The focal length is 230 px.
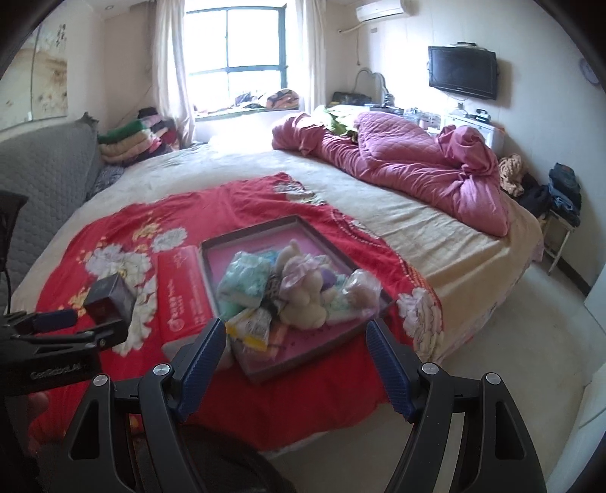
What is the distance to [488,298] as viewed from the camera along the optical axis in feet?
1.328

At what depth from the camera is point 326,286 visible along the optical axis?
1.039 feet

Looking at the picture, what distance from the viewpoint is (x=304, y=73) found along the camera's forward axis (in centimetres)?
236.4

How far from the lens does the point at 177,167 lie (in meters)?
1.136

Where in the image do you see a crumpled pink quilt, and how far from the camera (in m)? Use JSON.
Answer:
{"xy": [409, 159], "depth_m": 0.749}

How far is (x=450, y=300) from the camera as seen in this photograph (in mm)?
357

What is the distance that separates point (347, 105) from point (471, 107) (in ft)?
5.701

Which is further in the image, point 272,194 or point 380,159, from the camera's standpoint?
point 380,159

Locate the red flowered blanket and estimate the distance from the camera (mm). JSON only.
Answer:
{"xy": [125, 224], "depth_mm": 585}

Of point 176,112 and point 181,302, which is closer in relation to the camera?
point 181,302

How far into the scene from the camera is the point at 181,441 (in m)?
0.046

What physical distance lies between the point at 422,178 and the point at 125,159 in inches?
82.00

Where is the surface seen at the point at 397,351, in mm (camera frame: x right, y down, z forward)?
(42, 39, 88)

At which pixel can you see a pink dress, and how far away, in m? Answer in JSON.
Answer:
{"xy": [299, 270], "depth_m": 0.292}

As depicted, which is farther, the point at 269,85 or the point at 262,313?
the point at 269,85

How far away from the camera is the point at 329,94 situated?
276.3 cm

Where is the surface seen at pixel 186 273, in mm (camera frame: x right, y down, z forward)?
(-155, 19, 297)

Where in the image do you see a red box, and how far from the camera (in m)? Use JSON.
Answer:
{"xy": [182, 292], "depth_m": 0.268}

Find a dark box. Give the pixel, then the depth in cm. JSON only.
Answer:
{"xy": [110, 300], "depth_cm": 29.0}

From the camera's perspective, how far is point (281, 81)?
300.5 cm

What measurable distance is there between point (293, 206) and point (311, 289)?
0.355 meters

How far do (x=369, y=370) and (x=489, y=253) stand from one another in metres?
0.447

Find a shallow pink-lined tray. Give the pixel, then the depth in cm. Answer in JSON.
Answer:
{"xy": [212, 247], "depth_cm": 46.0}
